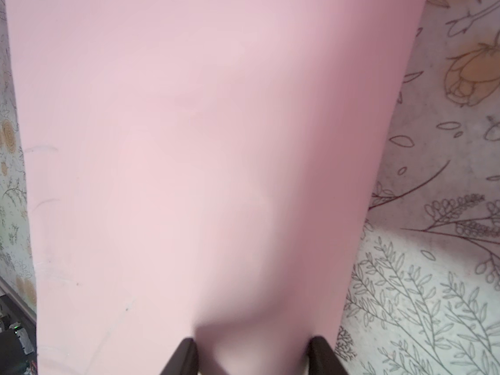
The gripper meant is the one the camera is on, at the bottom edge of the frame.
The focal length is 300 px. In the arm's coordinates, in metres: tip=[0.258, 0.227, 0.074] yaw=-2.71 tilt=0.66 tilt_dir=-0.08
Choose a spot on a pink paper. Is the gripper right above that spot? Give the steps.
Pink paper: at (210, 52)
Where the gripper would land: (251, 355)
Offset right in the picture ≈ -0.005 m
Offset up in the picture ≈ 0.084 m
Picture right, in the arm's axes = (cos(yaw), sin(yaw)) = (cos(-2.71), sin(-2.71)) = (-0.908, -0.418)
Picture up, in the arm's axes = (-sin(yaw), cos(yaw)) = (0.418, -0.908)
Move = offset right · picture right + offset up · picture up = -0.005 · (-0.908, -0.418) + 0.084 · (0.418, -0.908) = (0.040, -0.074) m
New position = tip + move = (0.258, 0.227) + (0.040, -0.074) = (0.298, 0.153) m
Distance to move = √(0.040² + (-0.074)²) = 0.084 m
Lined up (within 0.02 m)? 0.084 ≥ 0.02, so no
